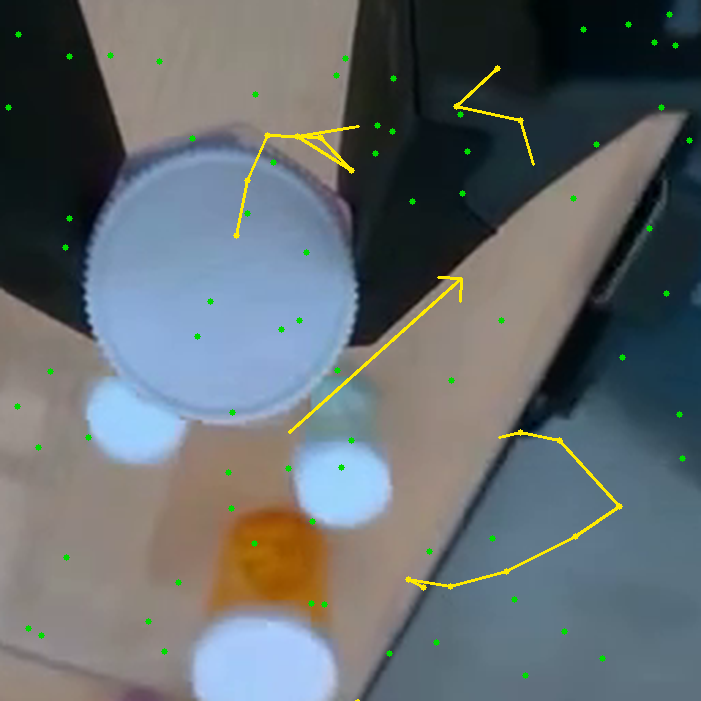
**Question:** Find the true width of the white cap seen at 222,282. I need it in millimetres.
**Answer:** About 26 mm.

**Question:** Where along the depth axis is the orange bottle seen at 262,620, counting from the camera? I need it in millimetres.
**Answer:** About 267 mm.

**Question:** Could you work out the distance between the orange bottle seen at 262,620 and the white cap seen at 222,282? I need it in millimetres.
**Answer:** About 196 mm.

